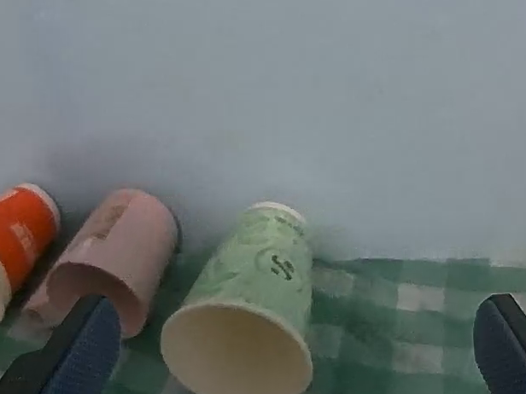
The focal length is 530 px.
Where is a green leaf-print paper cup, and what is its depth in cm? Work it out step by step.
Location: (236, 348)
Edge pixels: (182, 306), (310, 305)
Size in the image = √((310 − 182)² + (306 − 305)²) = 128 px
Real size ≈ 7.3 cm
Depth = focal length × real size ÷ size in the image = 530 × 7.3 ÷ 128 = 30.2 cm
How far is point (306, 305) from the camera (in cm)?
30.9
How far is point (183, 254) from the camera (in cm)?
43.4
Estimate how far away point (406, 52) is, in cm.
32.9
